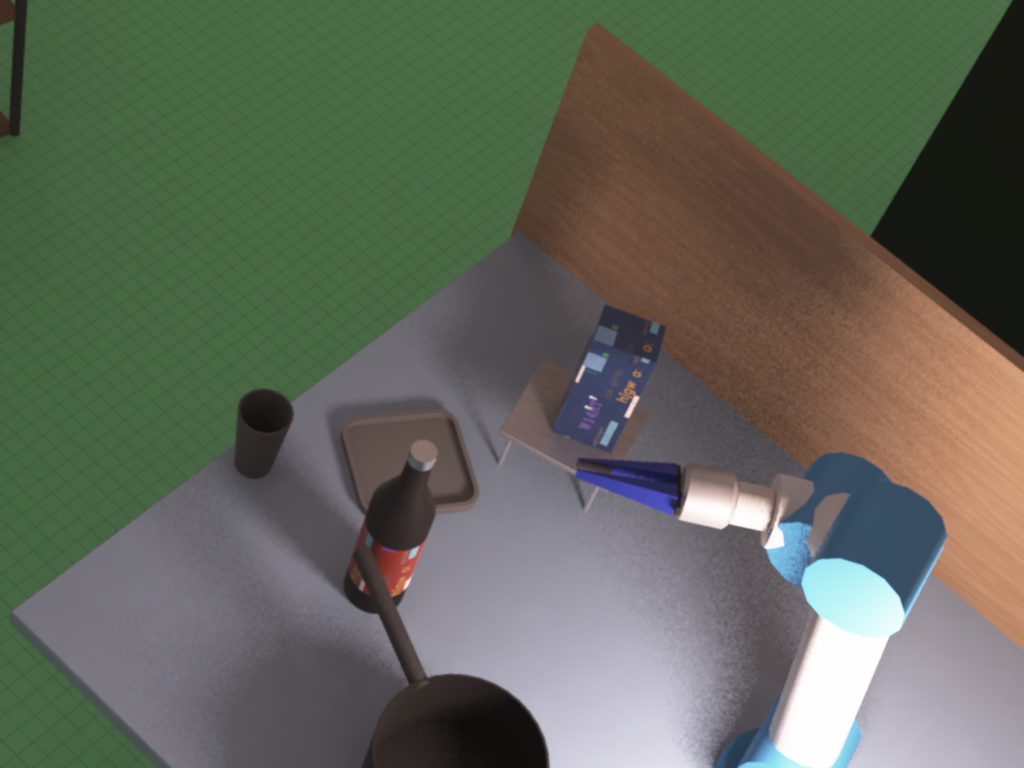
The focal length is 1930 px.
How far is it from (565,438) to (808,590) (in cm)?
57.7

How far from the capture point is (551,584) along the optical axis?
241.9cm

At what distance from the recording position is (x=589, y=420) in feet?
7.933

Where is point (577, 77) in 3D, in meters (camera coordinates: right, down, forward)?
(0.085, -0.399, 2.511)

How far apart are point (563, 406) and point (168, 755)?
0.645m

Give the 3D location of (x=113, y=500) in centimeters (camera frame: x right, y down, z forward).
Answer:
(-66.6, 19.5, 322.6)

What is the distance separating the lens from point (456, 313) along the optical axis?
2638 mm

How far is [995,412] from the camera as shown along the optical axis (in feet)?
7.701

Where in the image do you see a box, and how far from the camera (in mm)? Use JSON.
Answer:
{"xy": [609, 378], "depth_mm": 2347}

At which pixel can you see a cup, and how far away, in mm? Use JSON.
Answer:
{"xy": [260, 431], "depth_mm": 2404}

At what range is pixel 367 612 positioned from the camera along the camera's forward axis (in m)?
2.332

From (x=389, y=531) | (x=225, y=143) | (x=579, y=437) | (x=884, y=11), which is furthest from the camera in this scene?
(x=884, y=11)

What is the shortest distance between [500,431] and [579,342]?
10.80 inches

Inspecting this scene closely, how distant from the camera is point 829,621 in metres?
1.959

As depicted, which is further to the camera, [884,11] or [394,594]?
[884,11]

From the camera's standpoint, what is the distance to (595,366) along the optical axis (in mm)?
2337

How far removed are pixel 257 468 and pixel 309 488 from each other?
0.075m

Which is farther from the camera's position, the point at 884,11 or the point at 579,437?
the point at 884,11

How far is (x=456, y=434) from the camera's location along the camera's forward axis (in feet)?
8.223
